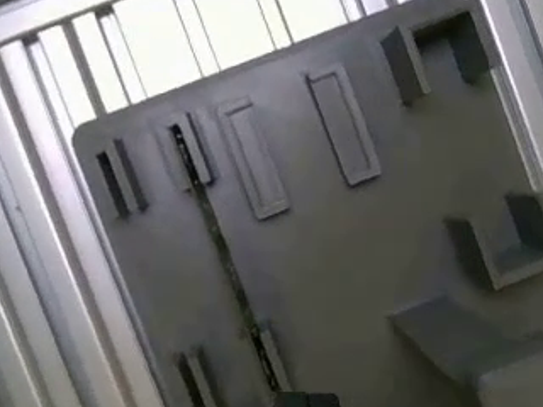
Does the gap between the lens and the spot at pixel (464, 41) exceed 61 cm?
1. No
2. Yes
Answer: 1.
